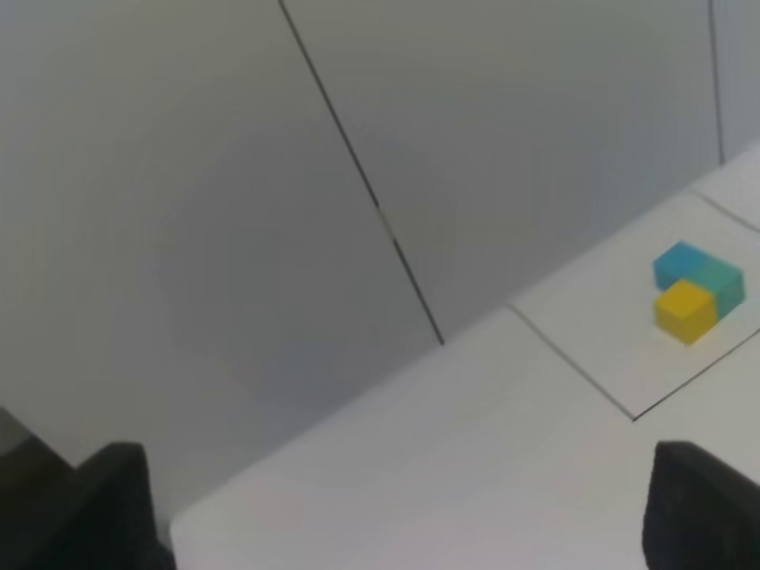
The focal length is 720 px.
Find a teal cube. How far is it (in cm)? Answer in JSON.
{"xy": [716, 276], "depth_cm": 71.1}
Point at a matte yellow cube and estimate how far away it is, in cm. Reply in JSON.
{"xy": [686, 308], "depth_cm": 70.0}
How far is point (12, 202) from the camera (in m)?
0.582
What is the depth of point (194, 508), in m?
0.841
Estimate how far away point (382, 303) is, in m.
0.784
